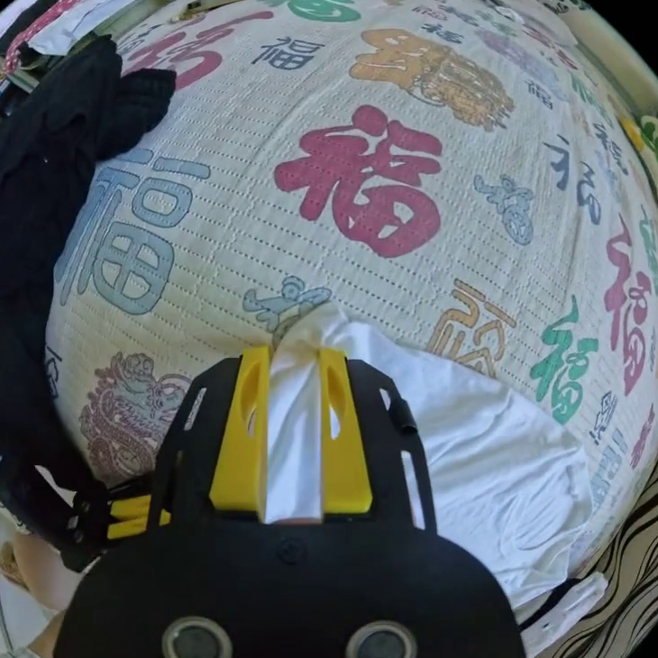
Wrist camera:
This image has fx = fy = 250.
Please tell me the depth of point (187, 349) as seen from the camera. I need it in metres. roughly 0.139 metres
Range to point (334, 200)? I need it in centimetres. roughly 14.5 centimetres
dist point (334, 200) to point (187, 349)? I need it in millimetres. roughly 128 millimetres
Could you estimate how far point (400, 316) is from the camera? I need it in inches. roughly 5.7 inches
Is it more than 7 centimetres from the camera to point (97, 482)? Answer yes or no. yes
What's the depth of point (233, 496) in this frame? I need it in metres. roughly 0.052 metres
